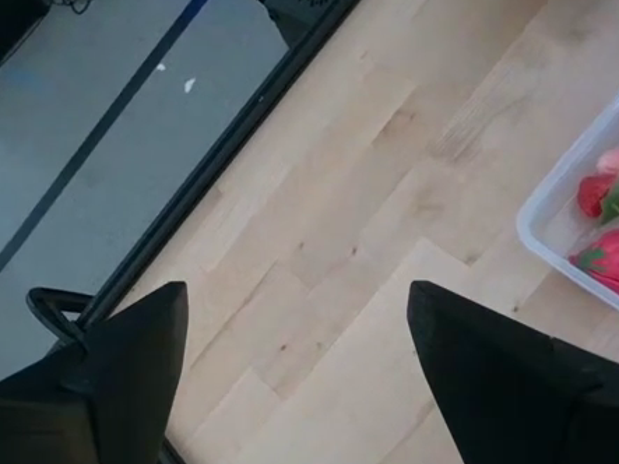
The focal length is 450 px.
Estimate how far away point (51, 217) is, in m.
1.776
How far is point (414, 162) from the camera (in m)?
0.415
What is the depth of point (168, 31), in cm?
176.4
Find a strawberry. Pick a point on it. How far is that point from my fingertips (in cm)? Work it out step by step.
Where the fingertips would meet: at (303, 305), depth: about 11.0 cm
Strawberry: at (607, 199), depth: about 32.1 cm
Ahead = object depth - fingertip depth = 32.1 - 11.0 = 21.1 cm
Right of the fingertips: about 23.8 cm
Down from the fingertips: about -3.8 cm
Total distance = sqrt(ahead^2 + right^2 + down^2) = sqrt(21.1^2 + 23.8^2 + (-3.8)^2) = 32.0 cm
